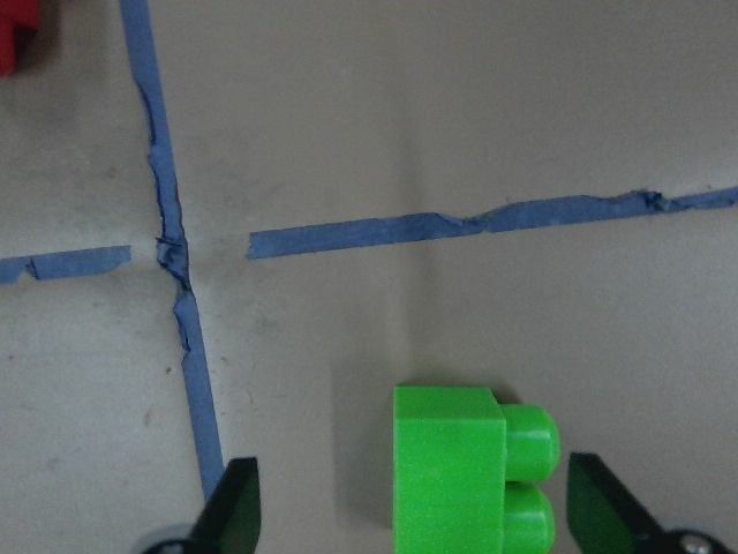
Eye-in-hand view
[INFO] Own-frame vertical TCP shift toward the red block: up
[INFO] side shift to align with the red block (mm; count right as positive): -135
[INFO] the red block ahead of fingertips along the gripper's axis (mm): 37
